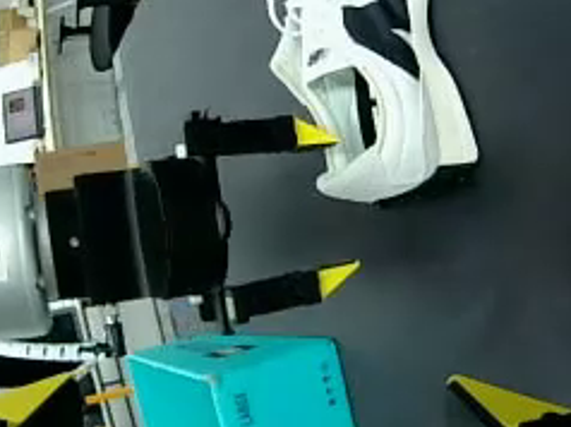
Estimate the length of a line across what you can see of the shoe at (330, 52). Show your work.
Actual size ≈ 13.2 cm
Edge pixels: (271, 69), (429, 25)
Size in pixels = √((429 - 271)² + (69 - 25)²) = 164 px
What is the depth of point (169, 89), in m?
0.896
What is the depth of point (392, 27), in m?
0.357
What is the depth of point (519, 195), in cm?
33.5
